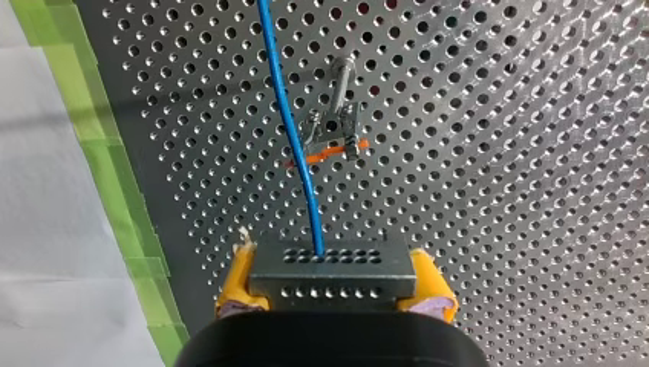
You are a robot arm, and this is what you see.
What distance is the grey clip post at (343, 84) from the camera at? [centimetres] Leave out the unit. 30.8
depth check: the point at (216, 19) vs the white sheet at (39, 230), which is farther white sheet at (39, 230)
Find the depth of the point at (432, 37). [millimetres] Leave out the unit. 335
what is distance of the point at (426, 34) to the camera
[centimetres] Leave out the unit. 33.4
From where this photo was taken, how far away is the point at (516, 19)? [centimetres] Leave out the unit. 32.4
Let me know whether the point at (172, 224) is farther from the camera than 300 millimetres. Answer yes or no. Yes
